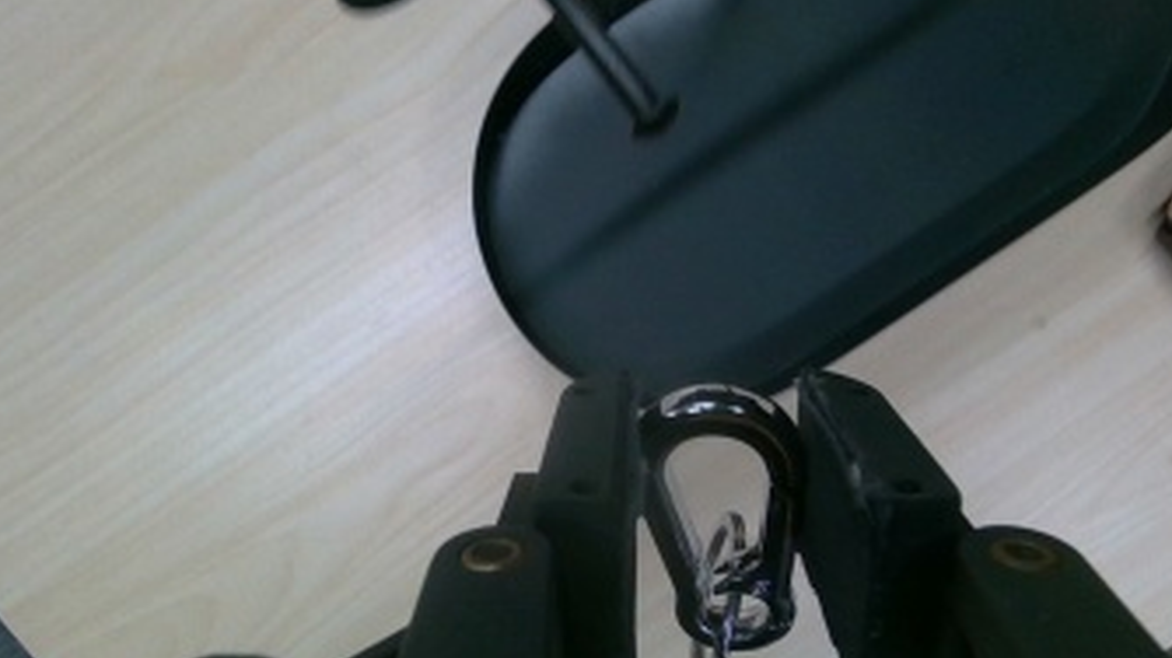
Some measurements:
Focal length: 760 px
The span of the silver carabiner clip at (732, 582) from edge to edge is 2.0 centimetres.
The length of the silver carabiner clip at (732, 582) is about 3.9 centimetres.
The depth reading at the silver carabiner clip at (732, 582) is 11.0 centimetres.
